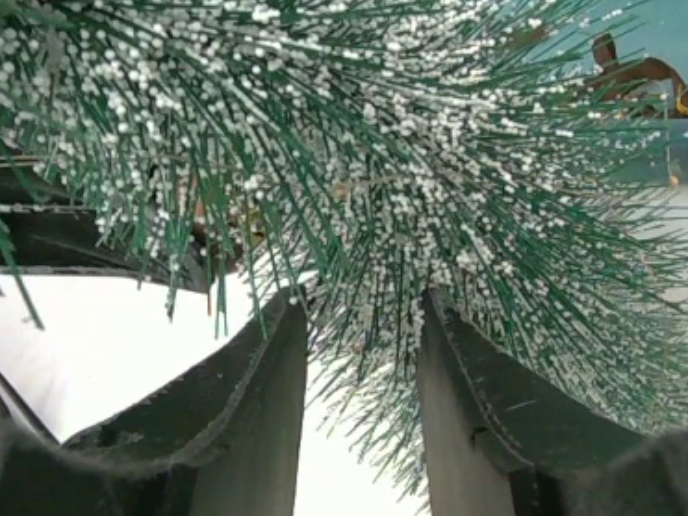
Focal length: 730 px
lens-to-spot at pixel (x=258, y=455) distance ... 0.084 m
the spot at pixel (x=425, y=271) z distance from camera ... 0.152 m
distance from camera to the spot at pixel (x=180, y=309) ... 0.585 m
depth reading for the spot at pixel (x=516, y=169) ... 0.144 m
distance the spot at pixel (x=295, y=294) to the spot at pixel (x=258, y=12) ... 0.055 m
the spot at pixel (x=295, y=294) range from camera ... 0.138 m
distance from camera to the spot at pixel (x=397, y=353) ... 0.174 m
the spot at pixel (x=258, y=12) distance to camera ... 0.104 m
